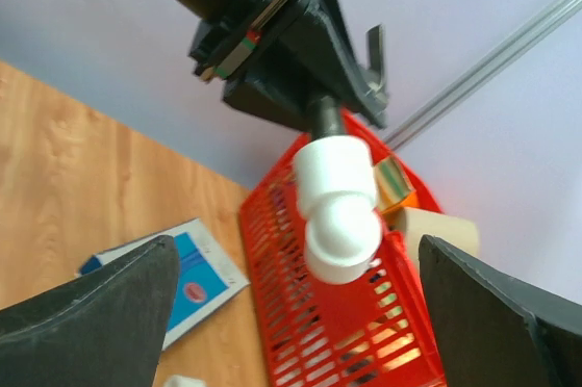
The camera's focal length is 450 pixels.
Prompt: Do I correct left or right to get aligned with the white elbow fitting at pixel <333, 161>?
[1] right
[2] left
Response: 1

Prompt: Please estimate how far the white elbow fitting at pixel <333, 161> lies ahead of the gripper tips along its pointing axis.
[1] 0.061 m
[2] 0.038 m
[3] 0.098 m
Response: 1

Prompt: Left or right of the gripper: the blue-and-white box at pixel <213, 279>?
[1] right
[2] left
Response: 2

Prompt: Along the approach direction, how far is the blue-and-white box at pixel <213, 279> past the fingertips?
[1] 0.090 m
[2] 0.189 m
[3] 0.020 m
[4] 0.043 m
Response: 2

